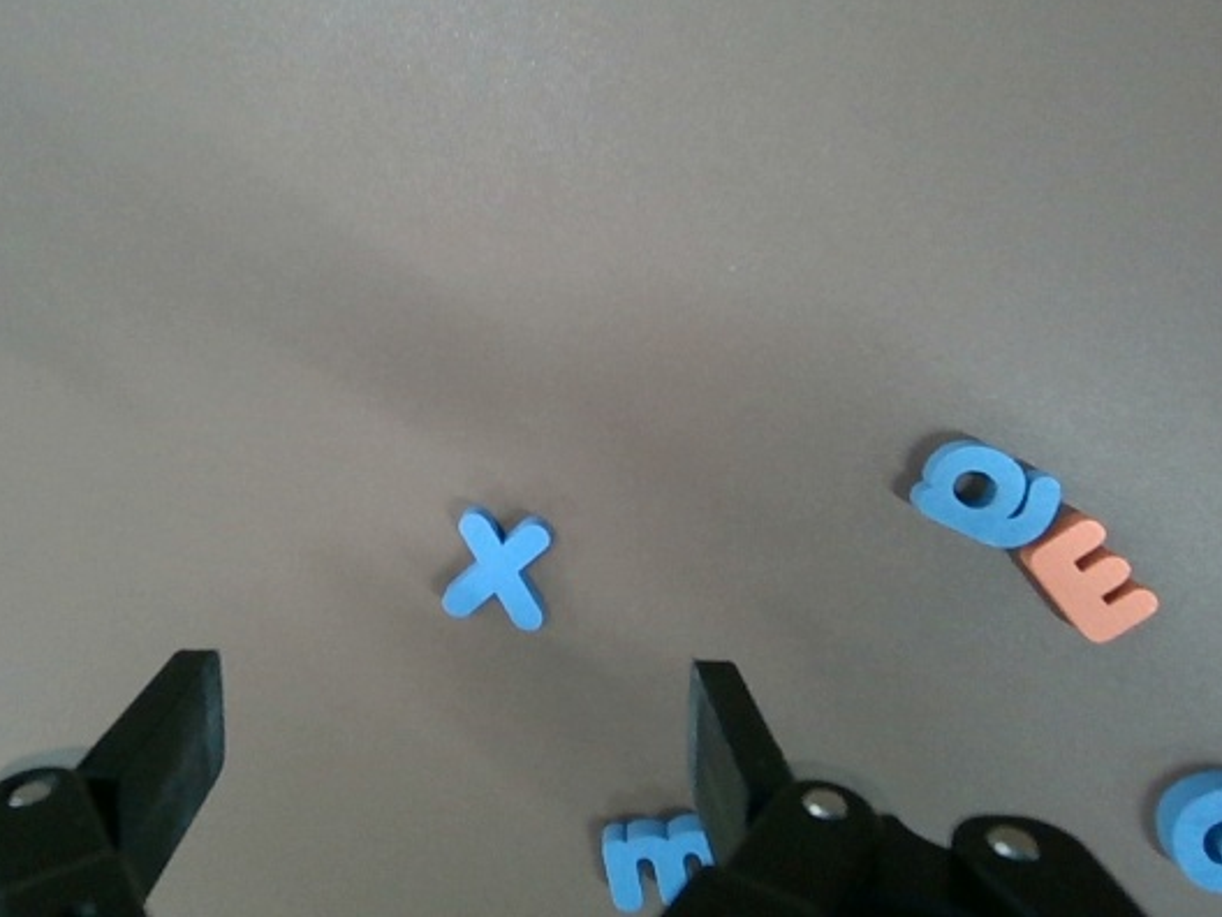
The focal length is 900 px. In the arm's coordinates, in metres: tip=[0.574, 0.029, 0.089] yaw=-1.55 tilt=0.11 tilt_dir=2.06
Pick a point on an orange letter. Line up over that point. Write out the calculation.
Orange letter: at (1088, 582)
Spot straight below the gripper: (507, 548)
Gap right in the image ≈ 0.155 m
Gap up in the image ≈ -0.007 m
Image right, in the arm's axes = (cos(yaw), sin(yaw)) = (cos(-1.55), sin(-1.55)) = (0.021, -1.000)
Image up, in the arm's axes = (-sin(yaw), cos(yaw)) = (1.000, 0.021)
Move = gap right × image right + gap up × image up = 0.155 × (0.021, -1.000) + (-0.007) × (1.000, 0.021) = (-0.004, -0.155) m
Goal = tip + move = (0.574, 0.029) + (-0.004, -0.155) = (0.570, -0.126) m
Length of the move = √((-0.004)² + (-0.155)²) = 0.155 m
Lined up already (within 0.02 m)? 0.155 ≥ 0.02, so no
